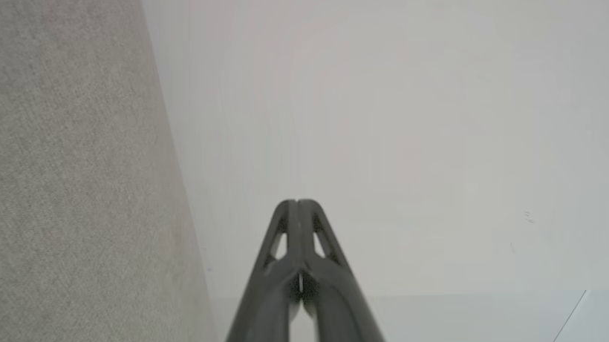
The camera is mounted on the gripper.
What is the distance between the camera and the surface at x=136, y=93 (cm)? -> about 30.8 cm
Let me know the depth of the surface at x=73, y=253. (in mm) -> about 221 mm
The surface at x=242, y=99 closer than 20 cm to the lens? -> no
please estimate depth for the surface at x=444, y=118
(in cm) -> about 56.7 cm
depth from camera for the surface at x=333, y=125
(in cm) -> about 58.7 cm
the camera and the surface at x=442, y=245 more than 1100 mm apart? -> no
